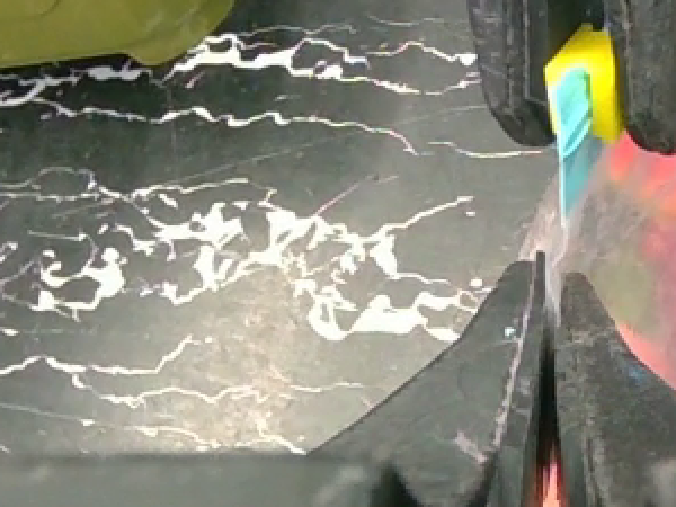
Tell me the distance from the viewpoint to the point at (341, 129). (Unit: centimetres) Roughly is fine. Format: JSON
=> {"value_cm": 49}
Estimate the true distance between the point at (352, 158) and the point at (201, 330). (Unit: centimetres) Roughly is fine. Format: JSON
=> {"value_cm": 10}
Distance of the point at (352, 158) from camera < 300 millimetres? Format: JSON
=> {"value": false}
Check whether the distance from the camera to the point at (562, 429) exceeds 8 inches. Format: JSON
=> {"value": false}
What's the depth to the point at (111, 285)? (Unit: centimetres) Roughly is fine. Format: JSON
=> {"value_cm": 48}
